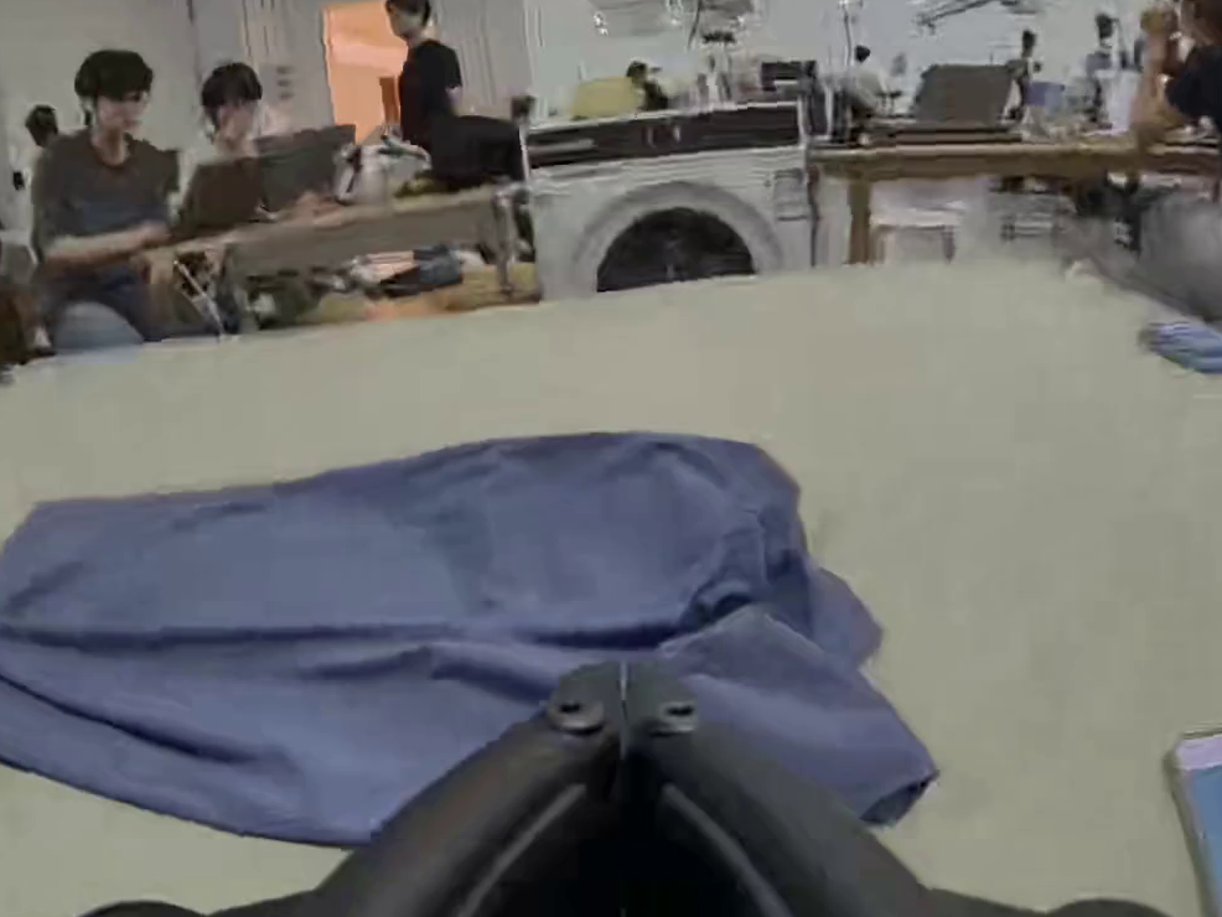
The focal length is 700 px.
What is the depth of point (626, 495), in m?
0.44
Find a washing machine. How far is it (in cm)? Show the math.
Location: (638, 201)
Opposite edges: (532, 213), (809, 182)
Size in the image = √((809 - 532)² + (213 - 182)²) = 279 px
True size ≈ 58.1 cm
Distance from the camera = focal length × true size / size in the image = 700 × 58.1 / 279 = 145.8 cm
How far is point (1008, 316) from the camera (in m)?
0.78
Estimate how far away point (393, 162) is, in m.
1.54
